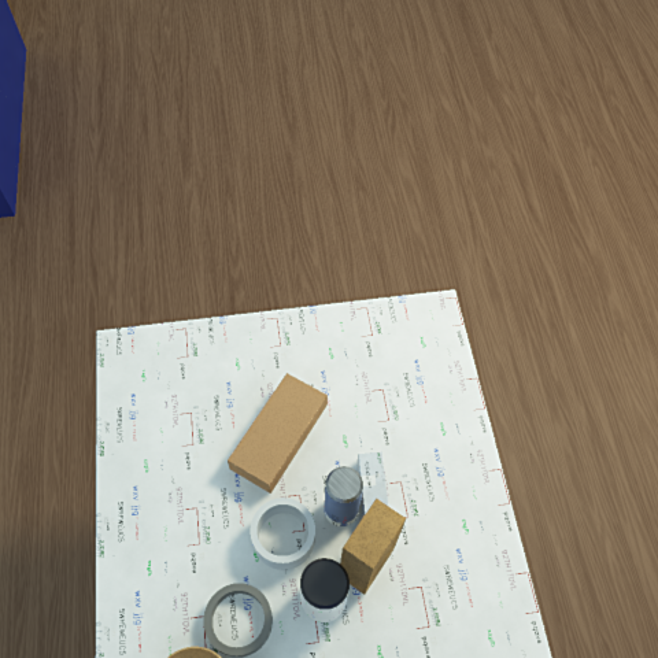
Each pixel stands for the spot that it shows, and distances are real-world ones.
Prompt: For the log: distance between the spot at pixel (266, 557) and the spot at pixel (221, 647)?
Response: 0.136 m

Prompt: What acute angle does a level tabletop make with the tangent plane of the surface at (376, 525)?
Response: 0 degrees

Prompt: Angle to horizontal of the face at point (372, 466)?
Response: 0 degrees

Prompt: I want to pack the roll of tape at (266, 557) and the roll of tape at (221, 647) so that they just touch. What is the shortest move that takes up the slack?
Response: 0.039 m

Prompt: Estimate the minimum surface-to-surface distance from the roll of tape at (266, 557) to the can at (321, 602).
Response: 0.026 m

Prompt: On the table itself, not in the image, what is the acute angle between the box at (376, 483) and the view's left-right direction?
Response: 85 degrees

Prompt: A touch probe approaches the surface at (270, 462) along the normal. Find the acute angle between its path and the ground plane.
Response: 90 degrees

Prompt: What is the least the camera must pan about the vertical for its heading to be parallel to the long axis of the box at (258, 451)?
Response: 28 degrees

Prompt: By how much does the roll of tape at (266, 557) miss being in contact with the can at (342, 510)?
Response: 0.024 m

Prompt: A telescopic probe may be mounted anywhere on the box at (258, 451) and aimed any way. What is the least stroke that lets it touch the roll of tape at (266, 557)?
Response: 0.024 m

